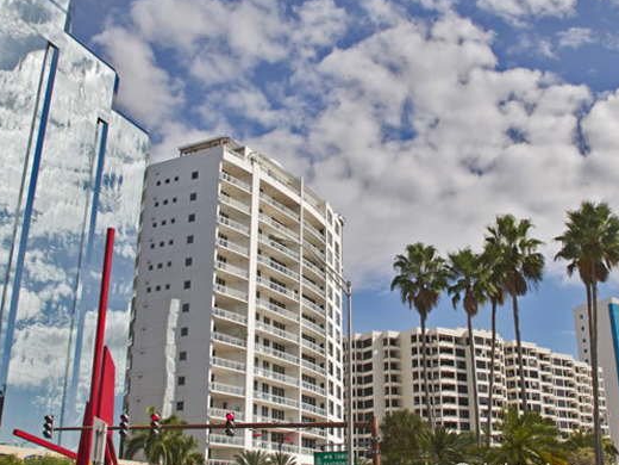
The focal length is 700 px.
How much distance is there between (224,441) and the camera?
2890 inches

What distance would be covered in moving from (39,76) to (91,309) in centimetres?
2184

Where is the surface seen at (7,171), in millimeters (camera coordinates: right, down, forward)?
(-24910, -5101, 59626)

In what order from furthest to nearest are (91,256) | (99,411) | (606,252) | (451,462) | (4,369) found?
(91,256) → (4,369) → (606,252) → (451,462) → (99,411)

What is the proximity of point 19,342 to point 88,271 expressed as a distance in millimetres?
10617

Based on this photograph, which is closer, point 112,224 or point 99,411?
point 99,411

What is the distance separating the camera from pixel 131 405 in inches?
3042

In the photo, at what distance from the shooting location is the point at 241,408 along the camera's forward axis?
77.7 meters

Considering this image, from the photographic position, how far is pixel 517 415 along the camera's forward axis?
123 ft

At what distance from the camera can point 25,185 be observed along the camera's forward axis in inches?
2408

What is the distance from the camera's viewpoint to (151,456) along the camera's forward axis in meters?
59.9

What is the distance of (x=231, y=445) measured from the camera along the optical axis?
73.6m

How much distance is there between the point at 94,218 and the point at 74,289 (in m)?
7.41

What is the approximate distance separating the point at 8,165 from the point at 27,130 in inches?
150

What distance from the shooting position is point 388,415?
223 feet

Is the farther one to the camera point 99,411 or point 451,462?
point 451,462

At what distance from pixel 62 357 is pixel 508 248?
40.0 metres

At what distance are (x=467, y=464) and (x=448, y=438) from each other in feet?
6.16

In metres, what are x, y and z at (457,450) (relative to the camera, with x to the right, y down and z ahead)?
(8.26, 12.08, 38.88)

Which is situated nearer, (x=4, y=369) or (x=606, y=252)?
(x=606, y=252)

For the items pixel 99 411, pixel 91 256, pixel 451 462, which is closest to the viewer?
pixel 99 411

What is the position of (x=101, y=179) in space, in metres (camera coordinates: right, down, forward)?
(-20.73, -5.33, 71.58)

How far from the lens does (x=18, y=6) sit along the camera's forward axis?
6246cm
